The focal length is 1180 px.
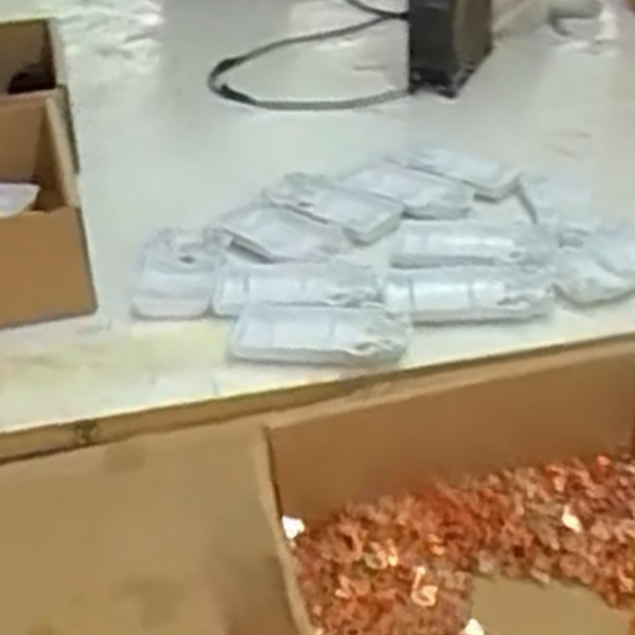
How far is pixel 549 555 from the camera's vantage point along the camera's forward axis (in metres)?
0.509

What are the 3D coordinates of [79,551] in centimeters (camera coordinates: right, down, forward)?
(-11.3, 11.0, 55.4)

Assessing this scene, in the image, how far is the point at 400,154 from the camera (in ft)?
2.769

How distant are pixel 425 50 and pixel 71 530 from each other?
1.684 feet

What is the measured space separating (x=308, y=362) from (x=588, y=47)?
1.799ft

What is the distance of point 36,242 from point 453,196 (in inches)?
11.15

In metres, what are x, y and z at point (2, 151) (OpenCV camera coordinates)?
(-0.217, -0.114, 0.806)

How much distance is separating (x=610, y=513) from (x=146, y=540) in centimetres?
21.1

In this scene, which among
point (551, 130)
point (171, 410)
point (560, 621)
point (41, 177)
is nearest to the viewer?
point (560, 621)

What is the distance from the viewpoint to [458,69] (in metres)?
0.939

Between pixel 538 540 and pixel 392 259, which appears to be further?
pixel 392 259

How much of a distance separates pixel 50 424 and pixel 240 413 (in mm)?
100

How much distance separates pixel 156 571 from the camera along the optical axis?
1.752 ft

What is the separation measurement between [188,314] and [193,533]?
17.3cm

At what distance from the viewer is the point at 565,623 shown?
0.485 metres

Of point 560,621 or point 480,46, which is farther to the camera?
point 480,46

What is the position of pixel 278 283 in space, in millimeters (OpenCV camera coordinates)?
(-24, -20, 702)

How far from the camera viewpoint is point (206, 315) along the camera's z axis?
27.00 inches

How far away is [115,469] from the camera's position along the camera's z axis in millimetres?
594

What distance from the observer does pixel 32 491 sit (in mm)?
595

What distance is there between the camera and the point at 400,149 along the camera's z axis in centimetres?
85.1

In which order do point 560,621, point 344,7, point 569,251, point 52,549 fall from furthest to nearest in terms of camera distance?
1. point 344,7
2. point 569,251
3. point 52,549
4. point 560,621

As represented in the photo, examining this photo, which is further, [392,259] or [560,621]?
[392,259]
